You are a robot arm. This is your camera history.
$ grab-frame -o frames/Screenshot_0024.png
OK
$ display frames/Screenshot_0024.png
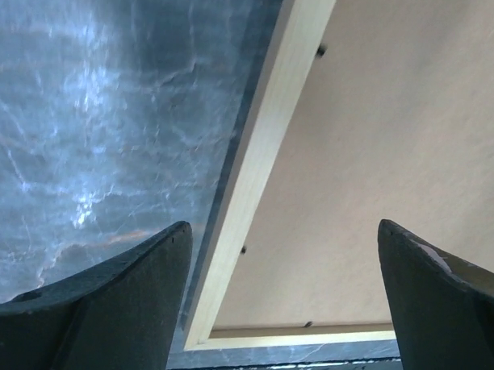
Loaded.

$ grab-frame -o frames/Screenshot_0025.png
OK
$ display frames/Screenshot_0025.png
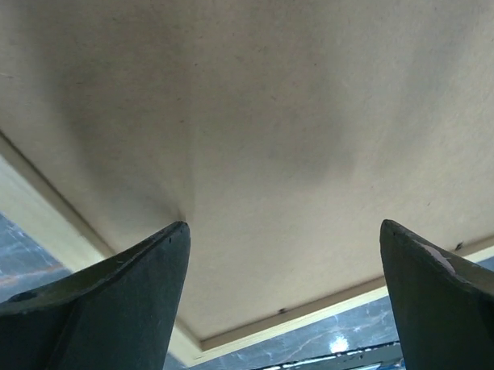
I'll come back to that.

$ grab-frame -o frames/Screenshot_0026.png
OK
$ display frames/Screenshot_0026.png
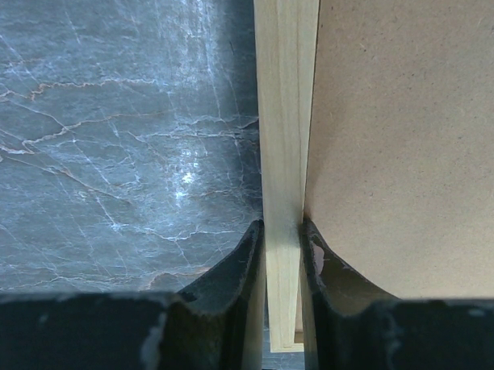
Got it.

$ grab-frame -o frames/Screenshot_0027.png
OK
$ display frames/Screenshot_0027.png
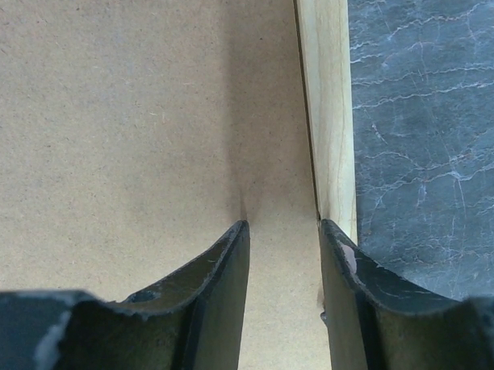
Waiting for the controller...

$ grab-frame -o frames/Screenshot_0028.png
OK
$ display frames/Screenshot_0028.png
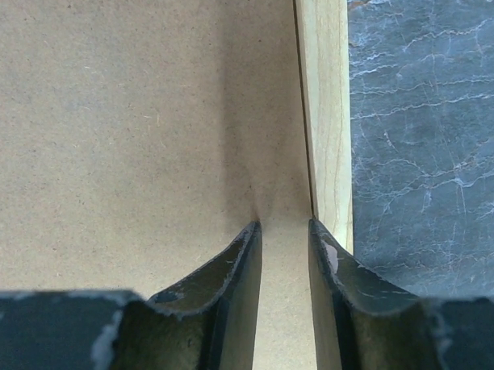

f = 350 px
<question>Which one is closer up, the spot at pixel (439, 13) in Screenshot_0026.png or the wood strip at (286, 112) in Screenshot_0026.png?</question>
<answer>The spot at pixel (439, 13) in Screenshot_0026.png.</answer>
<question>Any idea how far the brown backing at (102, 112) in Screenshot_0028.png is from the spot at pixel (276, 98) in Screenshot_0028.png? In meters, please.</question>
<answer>0.060 m.</answer>
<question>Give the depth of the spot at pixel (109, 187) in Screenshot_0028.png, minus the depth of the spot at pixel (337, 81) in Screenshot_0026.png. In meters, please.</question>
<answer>0.031 m.</answer>
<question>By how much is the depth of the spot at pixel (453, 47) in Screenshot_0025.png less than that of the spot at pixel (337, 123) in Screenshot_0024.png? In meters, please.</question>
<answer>0.048 m.</answer>
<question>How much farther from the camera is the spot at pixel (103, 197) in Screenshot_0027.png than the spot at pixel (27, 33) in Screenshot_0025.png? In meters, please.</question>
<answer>0.031 m.</answer>
